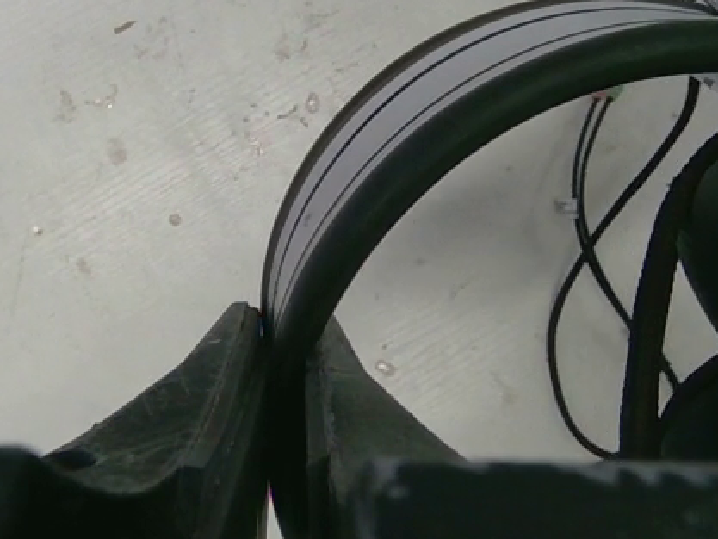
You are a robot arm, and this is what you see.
**nearer the camera? point (68, 398) or point (241, 465)**
point (241, 465)

**nearer the camera? point (567, 54) or point (655, 107)**
point (567, 54)

**Give me the depth of point (641, 243). Give it in centimetres. Leave out the unit.**
43.1

**How much distance separates the camera from point (24, 24) (centimetres)? Leave out the unit.**
39.5

**What's the distance from my viewpoint to point (183, 155) (centimetres)? Leave out the unit.**
40.9

**Find the distance between point (641, 243) and point (24, 24). Give it in centimetres. Leave out the unit.**
36.6

